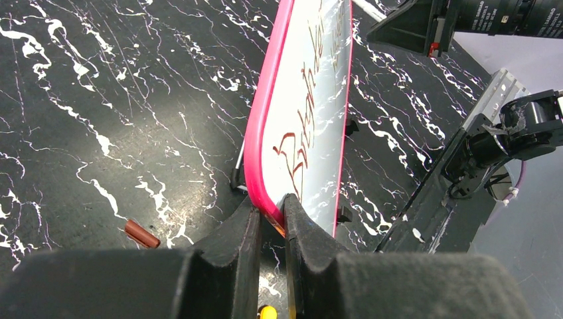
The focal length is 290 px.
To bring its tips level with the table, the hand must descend 222 millimeters.
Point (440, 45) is 180 millimeters above the table.
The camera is 361 millimeters above the table.
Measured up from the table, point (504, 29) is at 225 millimeters.
